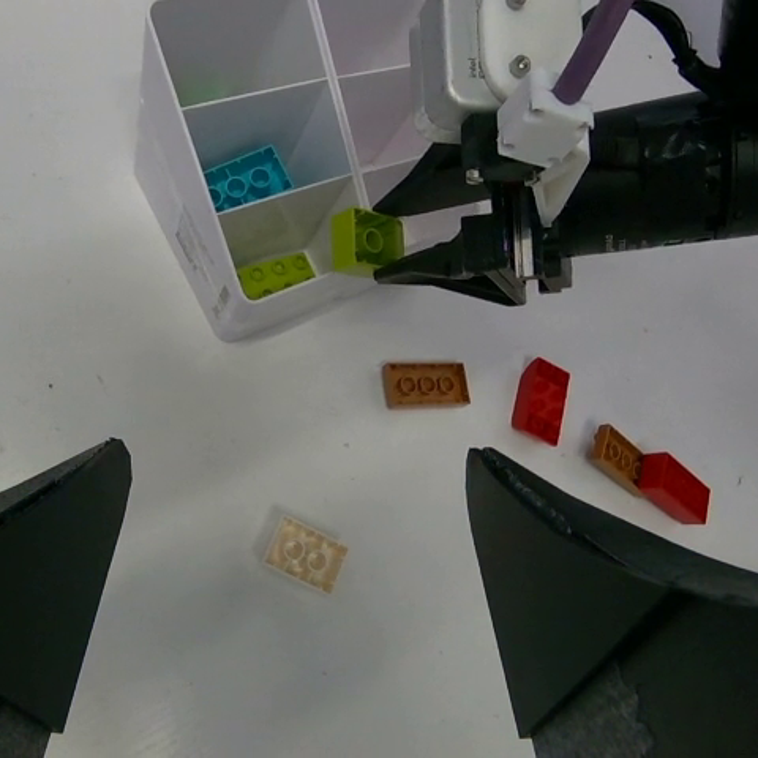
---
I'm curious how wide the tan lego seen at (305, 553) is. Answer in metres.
0.030 m.
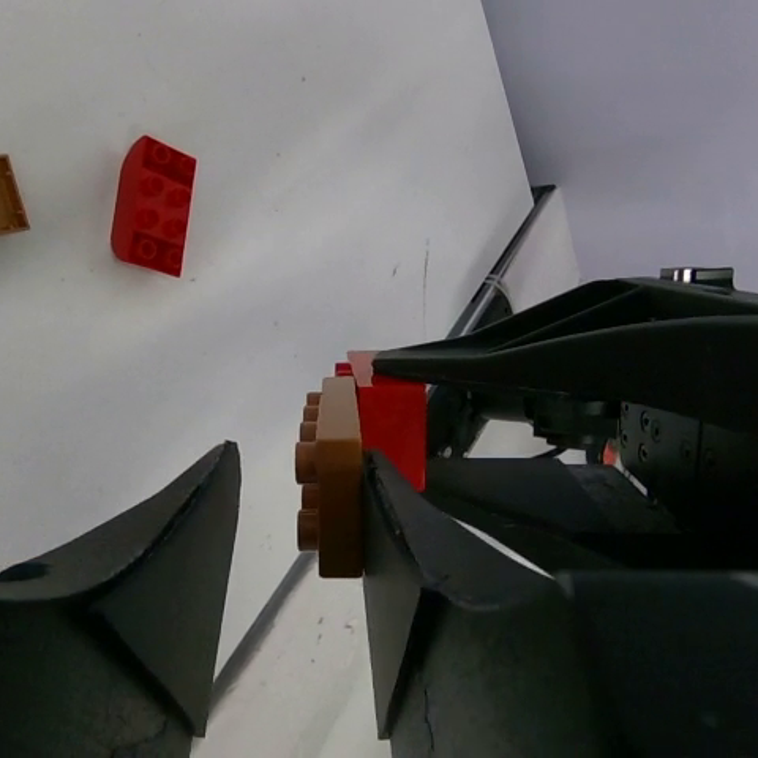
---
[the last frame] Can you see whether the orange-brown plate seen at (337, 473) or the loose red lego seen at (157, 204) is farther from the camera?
The loose red lego.
